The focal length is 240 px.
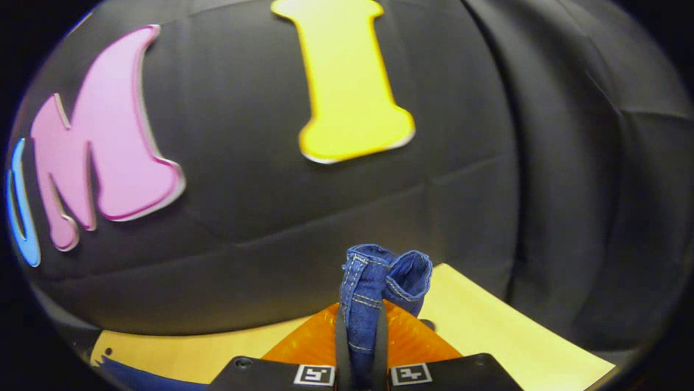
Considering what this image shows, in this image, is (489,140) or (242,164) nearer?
(242,164)

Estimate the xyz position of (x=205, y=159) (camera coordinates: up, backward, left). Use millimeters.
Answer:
(52, -258, 179)

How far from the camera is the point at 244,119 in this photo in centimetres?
26.0

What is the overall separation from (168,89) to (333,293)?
0.460 meters

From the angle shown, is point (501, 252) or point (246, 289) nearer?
point (246, 289)

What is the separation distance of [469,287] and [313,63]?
0.533 meters

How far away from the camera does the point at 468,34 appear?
0.315m

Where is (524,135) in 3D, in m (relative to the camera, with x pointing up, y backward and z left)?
(0.158, -0.417, -0.408)

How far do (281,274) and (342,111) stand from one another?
29.4 centimetres

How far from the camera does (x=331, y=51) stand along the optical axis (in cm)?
26.3

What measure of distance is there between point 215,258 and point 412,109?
39.2 cm

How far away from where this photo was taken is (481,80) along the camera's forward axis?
353 millimetres

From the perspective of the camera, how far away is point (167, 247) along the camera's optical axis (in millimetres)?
269

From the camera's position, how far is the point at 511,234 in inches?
21.00

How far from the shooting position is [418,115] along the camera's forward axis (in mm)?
333

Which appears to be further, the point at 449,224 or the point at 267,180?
the point at 449,224

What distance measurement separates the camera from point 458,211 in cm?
42.4

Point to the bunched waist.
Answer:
(383, 276)
